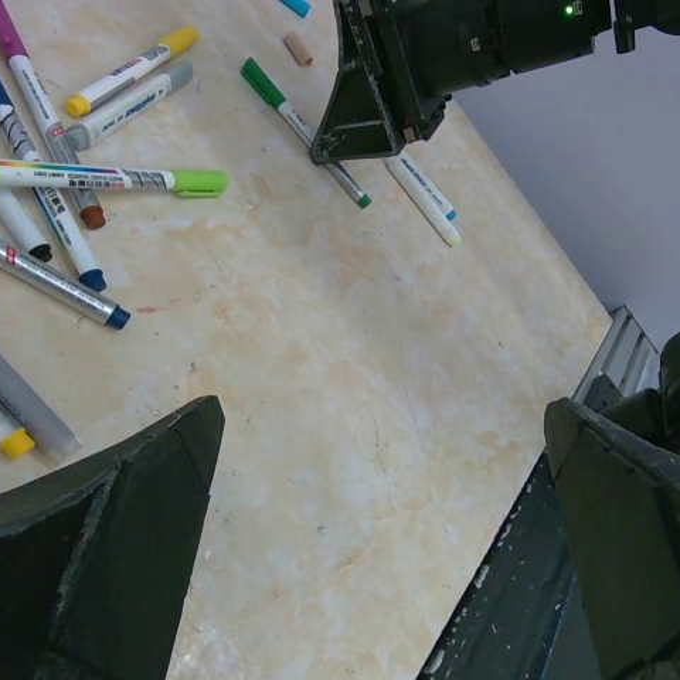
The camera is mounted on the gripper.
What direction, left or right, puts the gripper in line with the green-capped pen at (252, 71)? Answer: left
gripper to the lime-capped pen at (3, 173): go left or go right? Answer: left
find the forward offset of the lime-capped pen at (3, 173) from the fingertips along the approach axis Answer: 12 cm
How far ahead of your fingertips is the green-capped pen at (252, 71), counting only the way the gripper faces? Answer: 34 cm
